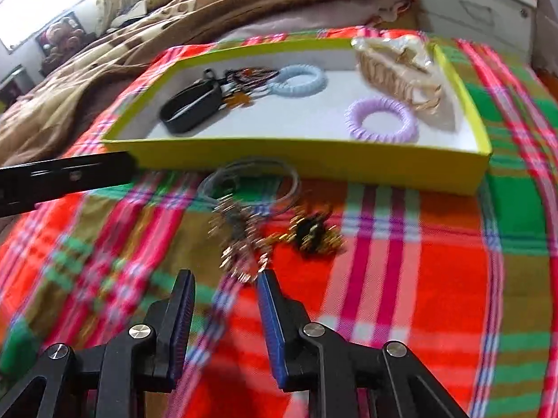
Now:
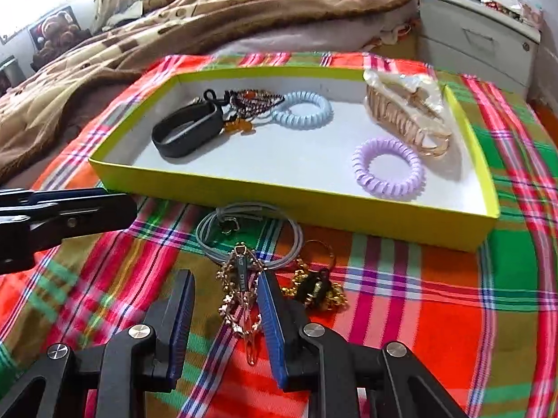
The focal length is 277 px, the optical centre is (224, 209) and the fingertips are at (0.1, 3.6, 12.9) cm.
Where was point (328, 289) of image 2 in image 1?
[326, 232]
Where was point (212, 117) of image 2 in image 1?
[212, 93]
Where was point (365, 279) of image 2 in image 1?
[362, 223]
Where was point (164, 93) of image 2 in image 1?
[168, 78]
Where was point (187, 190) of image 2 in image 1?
[191, 156]
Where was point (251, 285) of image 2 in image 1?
[252, 237]
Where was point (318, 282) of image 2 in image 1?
[316, 225]
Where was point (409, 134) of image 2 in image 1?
[399, 91]
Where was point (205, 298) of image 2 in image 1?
[209, 251]
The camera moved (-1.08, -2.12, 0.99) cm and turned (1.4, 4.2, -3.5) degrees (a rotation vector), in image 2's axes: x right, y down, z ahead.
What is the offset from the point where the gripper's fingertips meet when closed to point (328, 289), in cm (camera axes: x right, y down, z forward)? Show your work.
In image 1: (326, 232)
Lens distortion: too large to triangulate
Estimated depth ≈ 11.8 cm
Right of the camera ≈ 4.9 cm
Down from the camera ≈ 3.7 cm
From the fingertips = (right, down, depth) − fingertips = (4.9, 3.7, 11.8) − (0.1, 3.6, 12.9) = (4.8, 0.1, -1.1) cm
Between the fingers? maybe
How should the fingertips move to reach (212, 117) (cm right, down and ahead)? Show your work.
In image 1: (212, 93)
Lens distortion: too large to triangulate
Estimated depth ≈ 21.5 cm
Right of the camera ≈ -1.0 cm
Down from the camera ≈ -7.5 cm
From the fingertips = (right, down, depth) − fingertips = (-1.0, -7.5, 21.5) − (0.1, 3.6, 12.9) = (-1.1, -11.1, 8.6) cm
Between the fingers? no
